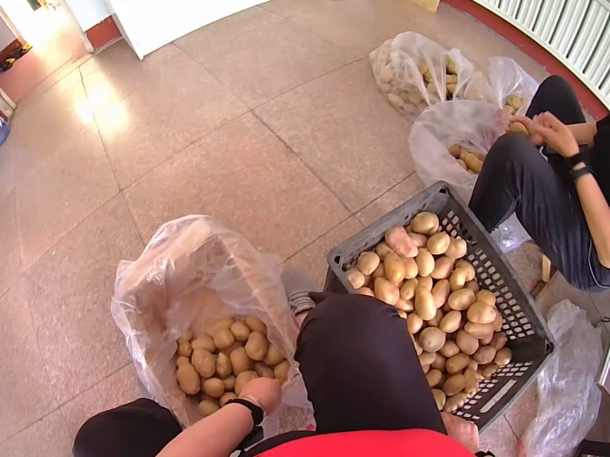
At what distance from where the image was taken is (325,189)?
98.8 cm

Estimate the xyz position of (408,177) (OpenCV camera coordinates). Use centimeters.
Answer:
(35.0, -17.5, 100.7)

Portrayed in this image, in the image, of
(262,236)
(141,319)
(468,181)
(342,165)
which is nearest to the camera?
(141,319)

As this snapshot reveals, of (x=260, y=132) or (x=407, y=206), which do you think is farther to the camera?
(x=260, y=132)

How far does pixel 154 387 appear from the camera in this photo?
56.2 cm

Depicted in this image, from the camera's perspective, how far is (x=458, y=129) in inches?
38.22

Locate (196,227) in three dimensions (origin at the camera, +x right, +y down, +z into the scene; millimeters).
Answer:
(-260, -3, 727)

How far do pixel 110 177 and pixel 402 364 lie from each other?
116.4 cm

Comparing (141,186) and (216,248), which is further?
(141,186)

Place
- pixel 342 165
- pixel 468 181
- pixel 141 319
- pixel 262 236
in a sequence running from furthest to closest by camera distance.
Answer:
pixel 342 165
pixel 262 236
pixel 468 181
pixel 141 319

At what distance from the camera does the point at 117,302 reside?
2.025 feet

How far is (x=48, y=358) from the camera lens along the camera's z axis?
740 mm

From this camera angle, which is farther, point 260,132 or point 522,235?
point 260,132

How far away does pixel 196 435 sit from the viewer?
344mm

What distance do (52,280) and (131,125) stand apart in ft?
2.40

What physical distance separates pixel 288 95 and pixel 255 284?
82.0cm

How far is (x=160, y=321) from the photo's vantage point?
725mm

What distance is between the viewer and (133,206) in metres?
0.97

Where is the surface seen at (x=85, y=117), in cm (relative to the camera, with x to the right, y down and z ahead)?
(-104.2, -56.9, 117.6)

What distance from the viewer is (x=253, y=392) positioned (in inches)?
20.46

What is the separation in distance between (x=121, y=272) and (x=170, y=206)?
0.32 meters

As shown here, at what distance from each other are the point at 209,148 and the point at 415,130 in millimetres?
721

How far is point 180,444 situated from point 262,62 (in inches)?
55.83
